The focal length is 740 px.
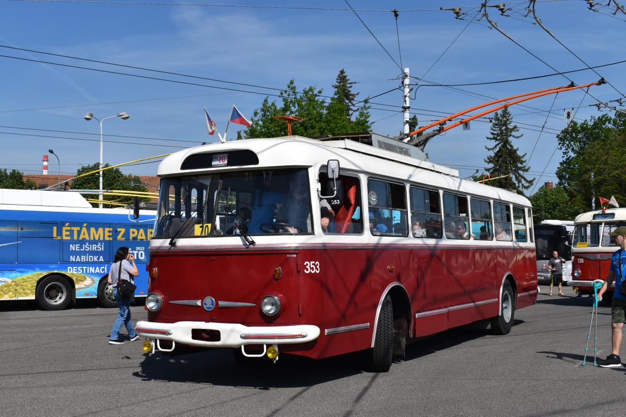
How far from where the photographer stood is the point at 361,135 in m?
11.1

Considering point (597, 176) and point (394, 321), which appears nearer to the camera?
point (394, 321)

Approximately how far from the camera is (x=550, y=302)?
77.3ft

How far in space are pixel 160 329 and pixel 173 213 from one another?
144 centimetres

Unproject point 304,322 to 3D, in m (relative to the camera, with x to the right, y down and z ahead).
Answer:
(-0.09, 1.22, 7.94)

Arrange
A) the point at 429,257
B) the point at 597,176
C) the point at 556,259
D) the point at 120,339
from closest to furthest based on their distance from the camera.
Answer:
the point at 429,257 → the point at 120,339 → the point at 556,259 → the point at 597,176

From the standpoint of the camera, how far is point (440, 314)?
11.0 meters

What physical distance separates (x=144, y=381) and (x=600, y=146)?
56.4 metres

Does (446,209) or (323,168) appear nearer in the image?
(323,168)

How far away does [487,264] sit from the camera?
1324 cm

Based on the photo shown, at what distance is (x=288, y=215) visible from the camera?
8.23 metres

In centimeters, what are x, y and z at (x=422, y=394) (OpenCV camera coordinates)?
(118, 201, 798)

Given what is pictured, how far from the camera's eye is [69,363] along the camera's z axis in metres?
10.4

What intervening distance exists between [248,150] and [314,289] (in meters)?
1.79

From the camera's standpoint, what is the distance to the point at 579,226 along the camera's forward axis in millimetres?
21844

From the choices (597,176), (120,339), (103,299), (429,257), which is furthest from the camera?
(597,176)

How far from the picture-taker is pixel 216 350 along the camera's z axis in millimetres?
11844

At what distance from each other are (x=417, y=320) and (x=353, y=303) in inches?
70.6

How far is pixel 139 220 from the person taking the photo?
73.0ft

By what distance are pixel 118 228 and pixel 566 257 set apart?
24.5m

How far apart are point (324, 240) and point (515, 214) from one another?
8238 mm

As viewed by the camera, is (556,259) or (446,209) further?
(556,259)

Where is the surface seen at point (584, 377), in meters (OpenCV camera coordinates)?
(3.29, 2.05, 8.95)
